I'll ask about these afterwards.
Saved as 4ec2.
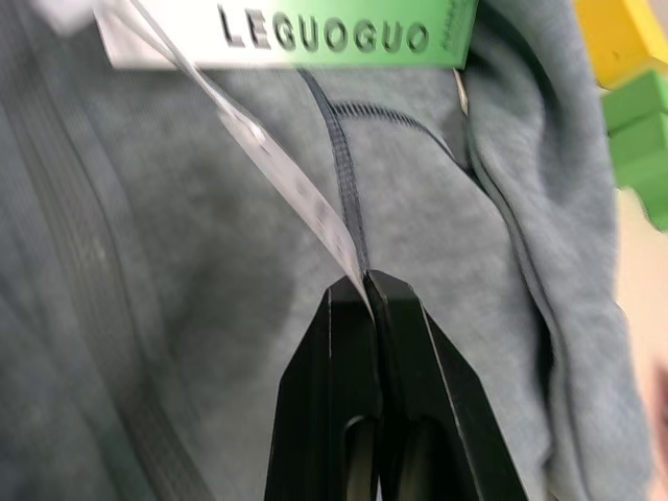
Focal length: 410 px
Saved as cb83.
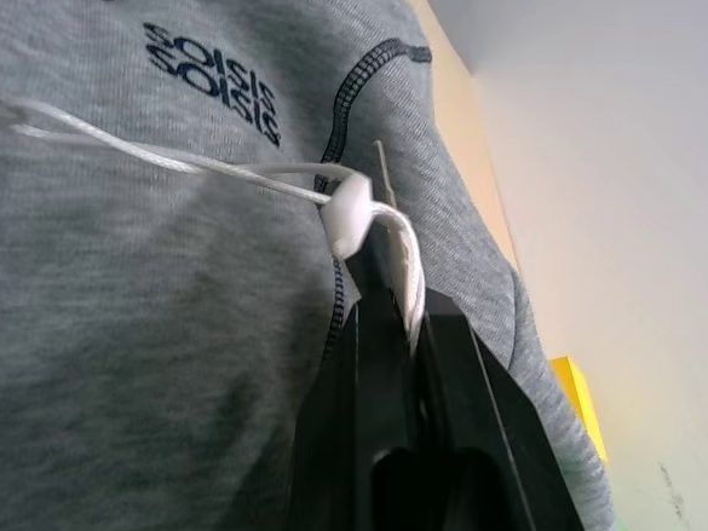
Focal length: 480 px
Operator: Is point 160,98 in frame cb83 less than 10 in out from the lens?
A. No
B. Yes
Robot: B. Yes
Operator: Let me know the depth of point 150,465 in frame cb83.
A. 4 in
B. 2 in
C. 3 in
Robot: C. 3 in
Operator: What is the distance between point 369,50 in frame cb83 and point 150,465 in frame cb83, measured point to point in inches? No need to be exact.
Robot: 5 in
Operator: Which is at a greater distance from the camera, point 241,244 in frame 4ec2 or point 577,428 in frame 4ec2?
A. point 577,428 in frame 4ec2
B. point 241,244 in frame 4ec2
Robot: A. point 577,428 in frame 4ec2
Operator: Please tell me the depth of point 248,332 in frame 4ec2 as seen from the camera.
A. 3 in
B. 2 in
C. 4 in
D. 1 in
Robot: C. 4 in
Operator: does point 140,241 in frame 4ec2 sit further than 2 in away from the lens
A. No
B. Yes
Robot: B. Yes
